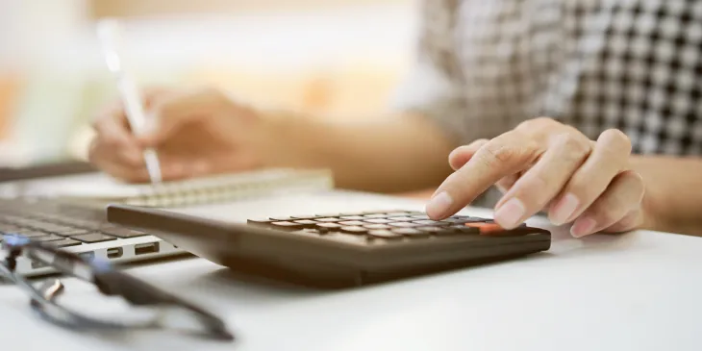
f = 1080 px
### Tell me how long the calculator is, end to end. Report lengths in cm.
roughly 17.1 cm

### The calculator keypad — how long is it? Report lengths in cm.
roughly 11.9 cm

### I need the length of the notebook. Report lengths in cm.
roughly 19.6 cm

